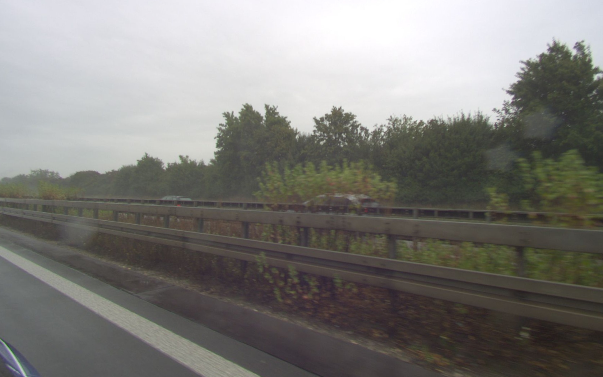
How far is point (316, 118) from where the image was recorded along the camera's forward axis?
117 ft

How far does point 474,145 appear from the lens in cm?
2674

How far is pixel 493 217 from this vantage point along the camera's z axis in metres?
6.44

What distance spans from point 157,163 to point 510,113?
55.6 m

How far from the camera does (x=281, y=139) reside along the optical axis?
134 feet

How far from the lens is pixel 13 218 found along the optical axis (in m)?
17.2

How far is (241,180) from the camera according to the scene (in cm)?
4548

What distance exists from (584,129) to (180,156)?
5378 centimetres

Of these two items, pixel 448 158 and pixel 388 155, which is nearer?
pixel 448 158

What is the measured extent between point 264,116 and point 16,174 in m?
44.6

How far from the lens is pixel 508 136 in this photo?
27352 mm

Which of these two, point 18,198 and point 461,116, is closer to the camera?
point 18,198

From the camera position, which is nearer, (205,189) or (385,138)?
(385,138)

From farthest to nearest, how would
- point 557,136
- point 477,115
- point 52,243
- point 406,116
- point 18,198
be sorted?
point 406,116 → point 477,115 → point 557,136 → point 18,198 → point 52,243

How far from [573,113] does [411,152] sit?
36.6 ft

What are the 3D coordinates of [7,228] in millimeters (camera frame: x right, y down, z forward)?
(-12520, 1635, 15244)

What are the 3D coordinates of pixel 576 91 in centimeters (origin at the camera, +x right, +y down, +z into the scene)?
(1698, -581, 2211)

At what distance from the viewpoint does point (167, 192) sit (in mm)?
55978

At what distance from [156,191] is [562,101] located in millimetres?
54049

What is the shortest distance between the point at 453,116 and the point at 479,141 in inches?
161

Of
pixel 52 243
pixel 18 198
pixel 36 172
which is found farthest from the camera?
pixel 18 198

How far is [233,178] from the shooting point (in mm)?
44727

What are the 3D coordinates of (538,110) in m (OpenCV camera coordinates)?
(15.28, -4.92, 23.10)
